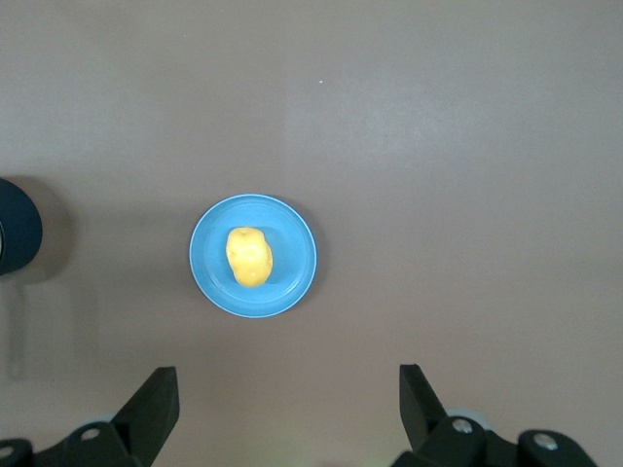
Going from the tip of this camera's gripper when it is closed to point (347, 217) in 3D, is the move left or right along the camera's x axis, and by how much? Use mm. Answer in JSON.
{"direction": "right", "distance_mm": 63}

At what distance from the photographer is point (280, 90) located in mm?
560

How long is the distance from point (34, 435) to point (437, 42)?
0.962m

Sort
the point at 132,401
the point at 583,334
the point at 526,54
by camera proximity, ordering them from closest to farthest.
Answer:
the point at 132,401
the point at 526,54
the point at 583,334

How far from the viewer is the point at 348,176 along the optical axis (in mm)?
582

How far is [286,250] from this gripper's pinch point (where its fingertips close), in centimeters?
43.7

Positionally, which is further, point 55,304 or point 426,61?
point 55,304

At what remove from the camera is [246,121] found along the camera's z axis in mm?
570

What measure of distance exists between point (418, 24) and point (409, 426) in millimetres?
559

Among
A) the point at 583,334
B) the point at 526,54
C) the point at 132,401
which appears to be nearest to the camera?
the point at 132,401

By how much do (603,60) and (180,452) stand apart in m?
0.943

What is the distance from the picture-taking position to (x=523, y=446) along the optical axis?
9.6 cm

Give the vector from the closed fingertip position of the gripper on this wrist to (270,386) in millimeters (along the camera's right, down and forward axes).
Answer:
(-66, 206, 493)

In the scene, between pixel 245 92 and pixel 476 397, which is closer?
pixel 245 92

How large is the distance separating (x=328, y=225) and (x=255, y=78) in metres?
0.247

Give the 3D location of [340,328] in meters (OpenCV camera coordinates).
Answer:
(0.044, 0.157, 0.632)

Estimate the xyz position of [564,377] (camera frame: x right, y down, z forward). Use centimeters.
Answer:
(42.8, 24.3, 63.8)

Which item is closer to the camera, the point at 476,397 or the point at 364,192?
the point at 364,192

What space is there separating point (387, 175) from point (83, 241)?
505 mm

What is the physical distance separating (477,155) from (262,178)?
0.331 metres

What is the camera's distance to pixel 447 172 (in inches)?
22.68

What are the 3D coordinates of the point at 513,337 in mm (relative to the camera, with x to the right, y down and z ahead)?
(334, 171, 626)

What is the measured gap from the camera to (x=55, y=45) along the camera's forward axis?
55.6cm

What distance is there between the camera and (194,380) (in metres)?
0.659

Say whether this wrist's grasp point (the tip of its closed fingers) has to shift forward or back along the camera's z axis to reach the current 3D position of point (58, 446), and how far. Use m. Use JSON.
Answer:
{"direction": "back", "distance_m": 0.061}

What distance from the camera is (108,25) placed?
548mm

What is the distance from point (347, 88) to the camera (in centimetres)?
55.6
